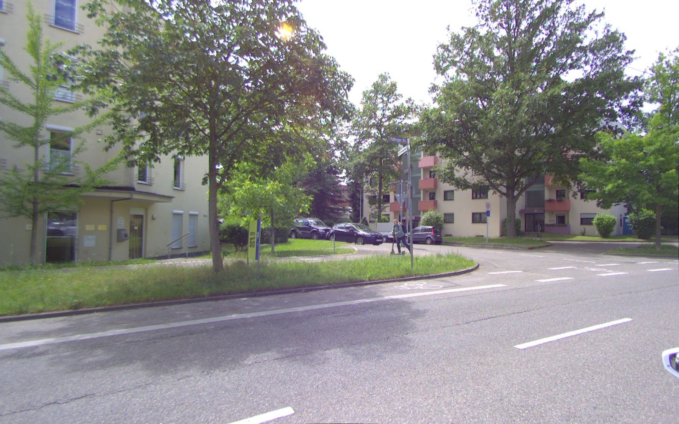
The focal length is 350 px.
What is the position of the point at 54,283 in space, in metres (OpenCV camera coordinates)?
(-5.65, 1.30, 6.84)

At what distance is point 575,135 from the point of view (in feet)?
79.2

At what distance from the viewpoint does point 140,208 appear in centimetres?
1740

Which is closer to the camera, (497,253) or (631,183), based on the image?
(497,253)

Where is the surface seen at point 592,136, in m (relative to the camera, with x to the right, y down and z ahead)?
(15.57, -4.67, 21.69)

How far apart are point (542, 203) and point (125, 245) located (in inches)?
1604

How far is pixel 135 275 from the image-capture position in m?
7.80

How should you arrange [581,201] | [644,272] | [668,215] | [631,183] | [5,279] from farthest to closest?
[668,215] > [581,201] > [631,183] > [644,272] > [5,279]

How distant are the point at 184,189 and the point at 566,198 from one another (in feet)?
126

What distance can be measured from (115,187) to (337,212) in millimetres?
41376

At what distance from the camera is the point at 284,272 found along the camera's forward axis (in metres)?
9.03

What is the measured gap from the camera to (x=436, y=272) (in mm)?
10504

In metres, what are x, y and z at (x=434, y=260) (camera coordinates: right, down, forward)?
(3.04, 1.48, 11.51)

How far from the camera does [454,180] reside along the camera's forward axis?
3472cm

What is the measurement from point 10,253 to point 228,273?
1116 cm

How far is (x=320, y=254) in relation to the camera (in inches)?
533

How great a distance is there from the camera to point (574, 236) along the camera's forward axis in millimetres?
33209

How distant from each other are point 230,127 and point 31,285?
18.3 feet

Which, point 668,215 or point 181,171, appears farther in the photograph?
point 668,215

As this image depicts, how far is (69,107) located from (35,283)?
7583 millimetres

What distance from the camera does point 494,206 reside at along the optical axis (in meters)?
38.5

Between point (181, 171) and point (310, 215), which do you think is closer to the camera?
point (181, 171)

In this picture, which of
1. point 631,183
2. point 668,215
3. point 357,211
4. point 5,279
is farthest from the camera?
point 357,211
